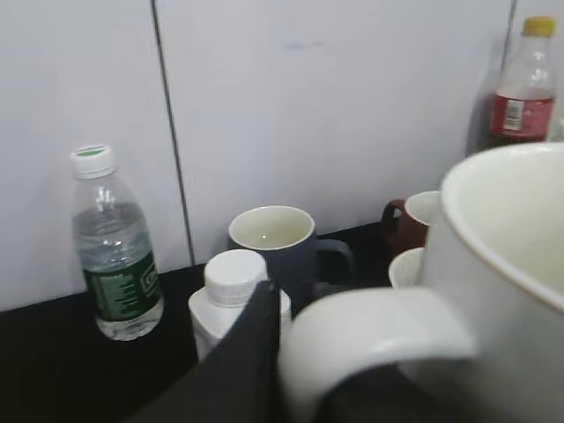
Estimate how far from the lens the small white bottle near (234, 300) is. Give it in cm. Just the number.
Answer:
25.2
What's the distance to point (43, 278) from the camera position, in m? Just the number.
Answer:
0.420
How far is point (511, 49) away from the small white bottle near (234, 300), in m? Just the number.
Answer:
0.443
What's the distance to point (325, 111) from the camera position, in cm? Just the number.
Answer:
46.4
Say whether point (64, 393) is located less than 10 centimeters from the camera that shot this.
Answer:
No
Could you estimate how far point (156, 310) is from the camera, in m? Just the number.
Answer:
0.378
